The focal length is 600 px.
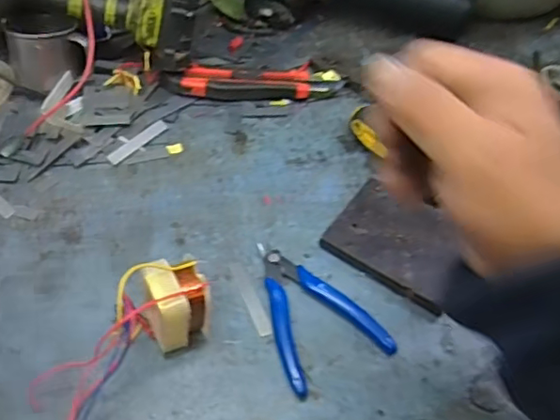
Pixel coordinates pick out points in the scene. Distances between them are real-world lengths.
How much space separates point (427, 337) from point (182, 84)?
1.053 feet

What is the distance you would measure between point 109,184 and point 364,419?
286mm

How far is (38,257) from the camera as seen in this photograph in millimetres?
466

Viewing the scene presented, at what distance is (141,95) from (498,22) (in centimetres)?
40.9

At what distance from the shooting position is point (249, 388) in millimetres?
411

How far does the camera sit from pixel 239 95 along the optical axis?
588mm

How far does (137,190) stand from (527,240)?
1.094ft

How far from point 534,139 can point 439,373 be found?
20.7 centimetres

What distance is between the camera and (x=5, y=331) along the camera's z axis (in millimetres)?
424

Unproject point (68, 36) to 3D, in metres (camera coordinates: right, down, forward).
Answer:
(-0.199, -0.164, 0.543)

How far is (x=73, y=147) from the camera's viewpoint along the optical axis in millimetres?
531

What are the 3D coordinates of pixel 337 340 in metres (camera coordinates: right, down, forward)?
(0.041, 0.095, 0.441)

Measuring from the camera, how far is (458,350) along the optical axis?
443mm

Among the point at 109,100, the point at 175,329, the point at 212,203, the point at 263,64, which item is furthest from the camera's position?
the point at 263,64

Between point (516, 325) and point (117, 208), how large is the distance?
325 mm

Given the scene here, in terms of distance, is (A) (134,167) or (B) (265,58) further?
(B) (265,58)

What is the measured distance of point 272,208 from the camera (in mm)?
510

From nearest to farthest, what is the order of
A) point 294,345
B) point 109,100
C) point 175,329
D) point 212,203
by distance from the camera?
1. point 175,329
2. point 294,345
3. point 212,203
4. point 109,100

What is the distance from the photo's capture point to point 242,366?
0.421 metres

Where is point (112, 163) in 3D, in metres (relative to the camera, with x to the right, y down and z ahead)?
(-0.153, -0.042, 0.530)

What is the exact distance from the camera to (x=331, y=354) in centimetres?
43.4

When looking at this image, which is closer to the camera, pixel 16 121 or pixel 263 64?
pixel 16 121

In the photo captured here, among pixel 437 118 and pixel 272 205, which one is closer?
pixel 437 118
